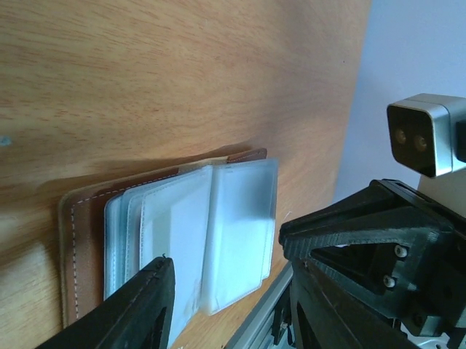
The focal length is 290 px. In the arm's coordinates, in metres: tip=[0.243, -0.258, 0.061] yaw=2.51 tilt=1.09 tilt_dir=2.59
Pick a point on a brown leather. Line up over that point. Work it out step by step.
Brown leather: pixel (81, 207)
Spot straight below the gripper: (146, 240)
Error right in the image ≈ -0.016 m
Error up in the image ≈ 0.020 m
Image right, in the arm's axes = (cos(yaw), sin(yaw)) = (cos(2.51), sin(2.51)) = (-0.807, 0.590)
Image up, in the arm's axes = (-sin(yaw), cos(yaw)) = (-0.590, -0.807)
Move = error right × image right + error up × image up = -0.016 × (-0.807, 0.590) + 0.020 × (-0.590, -0.807) = (0.001, -0.026) m
New position = tip + move = (0.243, -0.258) + (0.001, -0.026) = (0.244, -0.284) m
Distance to move = √(0.001² + (-0.026)²) = 0.026 m
Lined up before the move (within 0.02 m)? 0.026 ≥ 0.02, so no
